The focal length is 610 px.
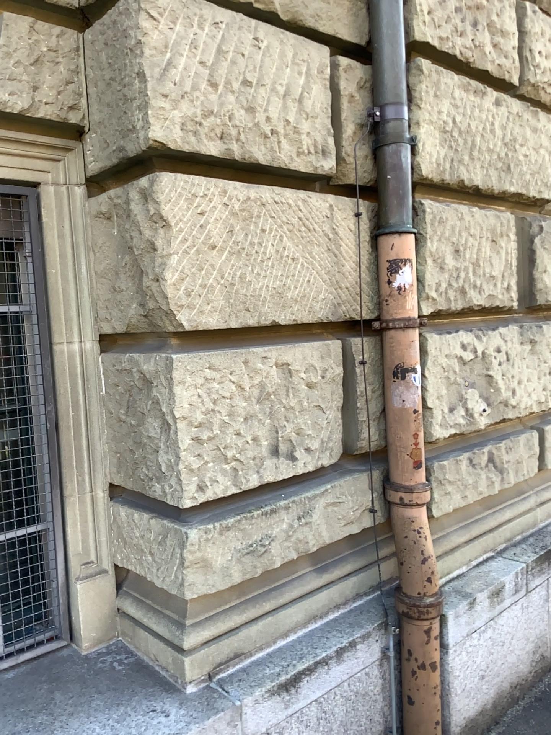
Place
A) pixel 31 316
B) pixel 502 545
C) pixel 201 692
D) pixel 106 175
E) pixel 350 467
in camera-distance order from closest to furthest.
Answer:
1. pixel 201 692
2. pixel 106 175
3. pixel 31 316
4. pixel 350 467
5. pixel 502 545

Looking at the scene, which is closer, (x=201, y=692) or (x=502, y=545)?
(x=201, y=692)

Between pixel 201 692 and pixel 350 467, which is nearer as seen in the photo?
pixel 201 692

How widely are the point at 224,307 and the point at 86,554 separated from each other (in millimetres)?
967

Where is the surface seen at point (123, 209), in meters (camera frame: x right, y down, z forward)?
(-0.47, -0.47, 1.88)

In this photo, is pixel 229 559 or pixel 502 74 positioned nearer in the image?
pixel 229 559

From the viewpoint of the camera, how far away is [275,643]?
6.57 ft

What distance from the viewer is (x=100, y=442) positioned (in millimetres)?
2035

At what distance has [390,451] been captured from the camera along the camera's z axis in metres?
2.26

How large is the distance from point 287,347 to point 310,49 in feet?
3.35

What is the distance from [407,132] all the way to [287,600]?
5.67 feet

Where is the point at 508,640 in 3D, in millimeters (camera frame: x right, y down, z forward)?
(968, 1163, 2512)

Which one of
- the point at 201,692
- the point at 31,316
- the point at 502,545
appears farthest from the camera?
the point at 502,545

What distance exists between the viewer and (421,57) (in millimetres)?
2283

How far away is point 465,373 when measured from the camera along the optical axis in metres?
2.47

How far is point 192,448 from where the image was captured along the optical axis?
1756 millimetres

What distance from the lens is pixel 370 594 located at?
2270mm

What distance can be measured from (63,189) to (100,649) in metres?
1.51

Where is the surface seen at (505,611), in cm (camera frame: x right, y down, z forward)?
(94, 103, 248)

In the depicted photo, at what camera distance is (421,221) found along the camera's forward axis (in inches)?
90.7

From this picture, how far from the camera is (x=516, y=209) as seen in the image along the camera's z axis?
111 inches

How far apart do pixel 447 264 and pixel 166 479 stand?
1.37m

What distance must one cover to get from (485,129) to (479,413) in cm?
121
